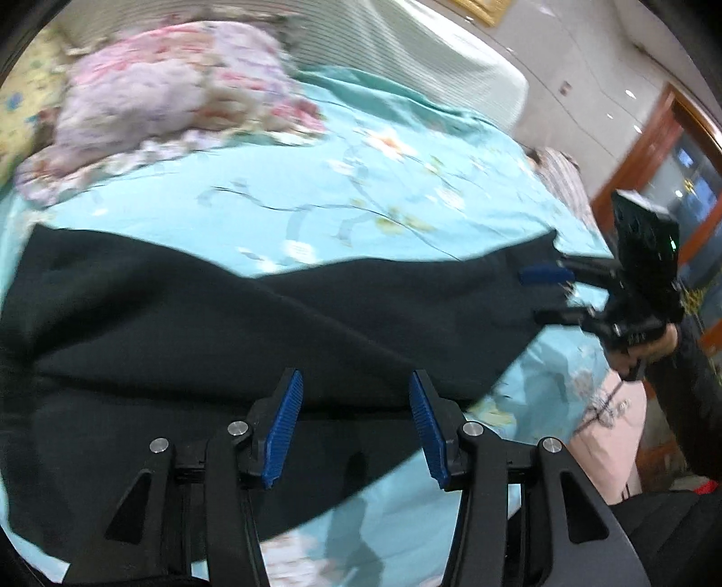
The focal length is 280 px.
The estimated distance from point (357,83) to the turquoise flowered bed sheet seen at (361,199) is 35.0 cm.
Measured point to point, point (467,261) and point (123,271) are 29.8 cm apart.
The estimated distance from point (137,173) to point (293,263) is 22.4 cm.
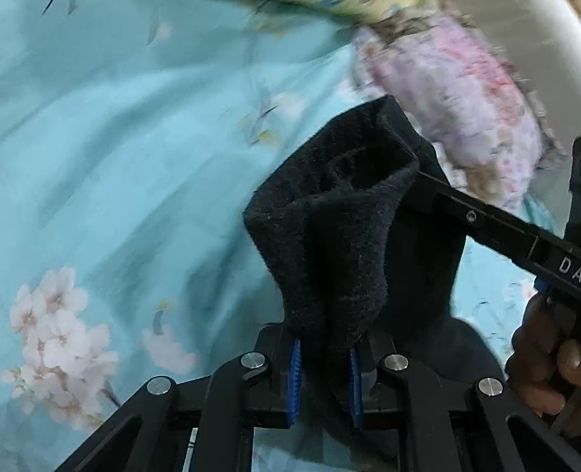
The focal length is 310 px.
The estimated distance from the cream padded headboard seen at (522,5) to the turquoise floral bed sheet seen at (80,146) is 64.3 cm.
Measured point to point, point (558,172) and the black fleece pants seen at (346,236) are 67.0 cm apart.
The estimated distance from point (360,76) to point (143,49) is 26.9 cm.
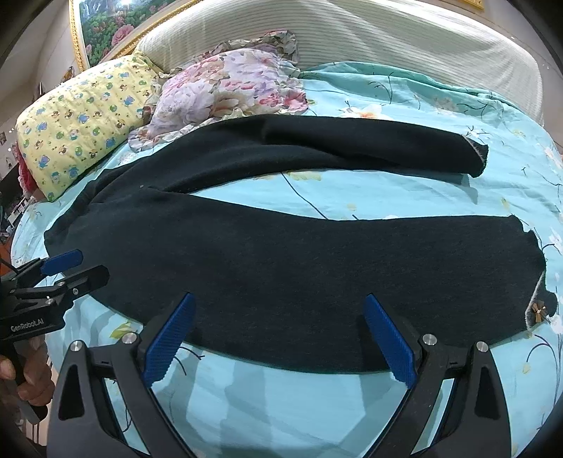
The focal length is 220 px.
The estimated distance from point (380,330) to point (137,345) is 10.6 cm.
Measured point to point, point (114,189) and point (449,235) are 46.1 cm apart.
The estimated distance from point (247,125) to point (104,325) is 30.4 cm.
